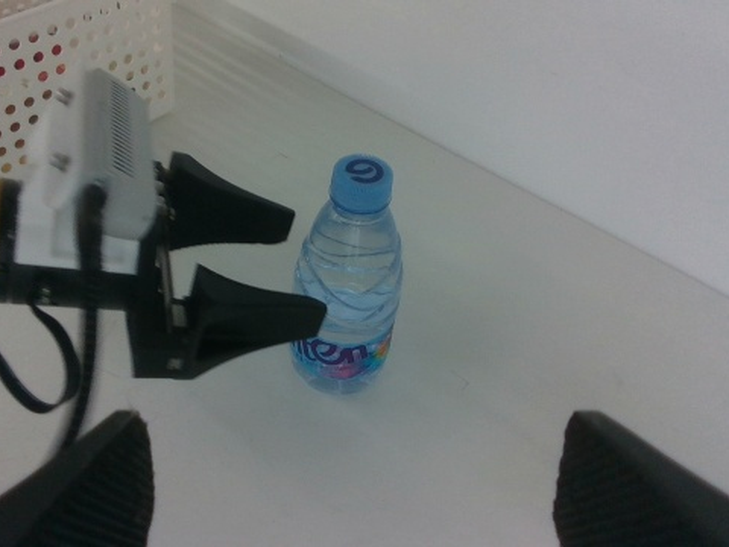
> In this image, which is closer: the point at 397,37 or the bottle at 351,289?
The bottle at 351,289.
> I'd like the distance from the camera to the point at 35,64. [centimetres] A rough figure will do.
48 centimetres.
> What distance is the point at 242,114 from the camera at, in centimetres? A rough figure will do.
65 centimetres.
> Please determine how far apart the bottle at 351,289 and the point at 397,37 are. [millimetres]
334 millimetres.
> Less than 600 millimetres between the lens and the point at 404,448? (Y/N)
Y.
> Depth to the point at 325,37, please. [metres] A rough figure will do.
0.67 metres.
